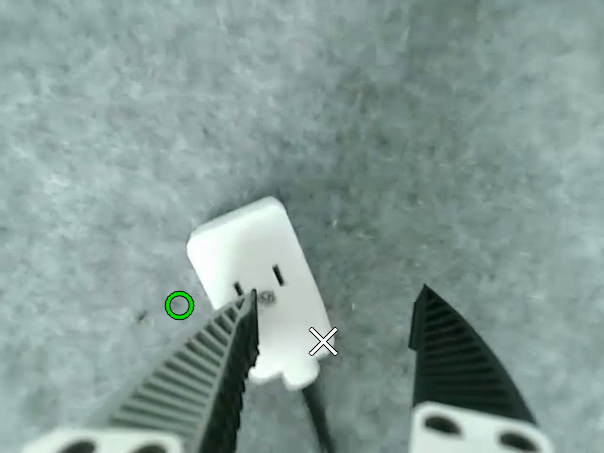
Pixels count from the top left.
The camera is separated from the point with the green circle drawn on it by 139 millimeters.
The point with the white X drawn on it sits 128 millimeters from the camera.
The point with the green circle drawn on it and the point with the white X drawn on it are 49 millimeters apart.
